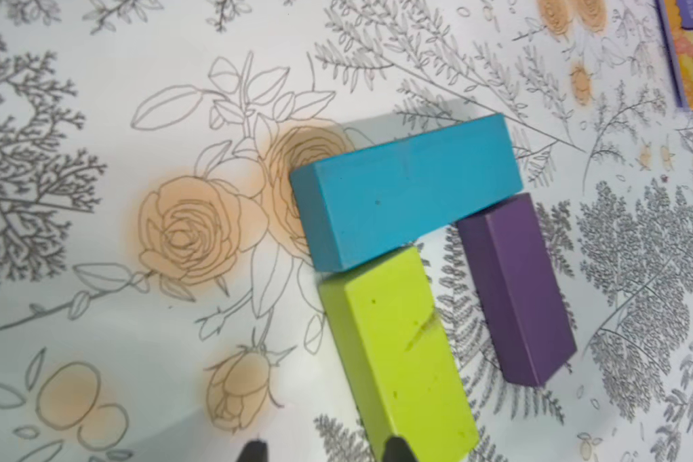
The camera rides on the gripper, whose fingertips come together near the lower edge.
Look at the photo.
the purple block at pixel column 503, row 239 lateral displacement from the fingertips - Right 6.5 cm.
the long yellow block at pixel column 390, row 338 fingertip range - 4.1 cm.
depth reading for the purple block at pixel column 503, row 239 - 16.1 cm.
